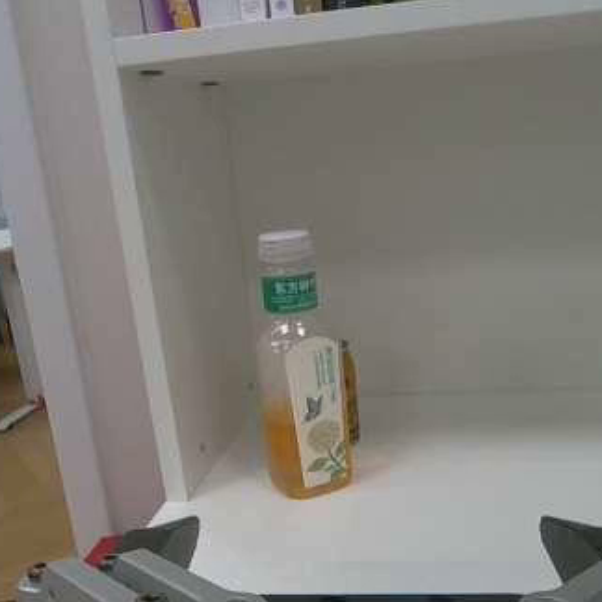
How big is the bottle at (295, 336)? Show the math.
Real span ≈ 20.4 cm
Edges: (284, 231), (313, 495)
Apparent span = sqrt((313 - 284)^2 + (495 - 231)^2) = 266 px
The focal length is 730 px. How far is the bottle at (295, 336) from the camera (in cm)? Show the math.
Depth = focal length * real span / apparent span = 730 * 20.4 / 266 = 56.0 cm
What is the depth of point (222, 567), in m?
0.492
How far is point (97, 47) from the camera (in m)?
0.487
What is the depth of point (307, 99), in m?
0.707
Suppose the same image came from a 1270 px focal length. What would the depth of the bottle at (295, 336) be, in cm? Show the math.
Depth = focal length * real span / apparent span = 1270 * 20.4 / 266 = 97.4 cm
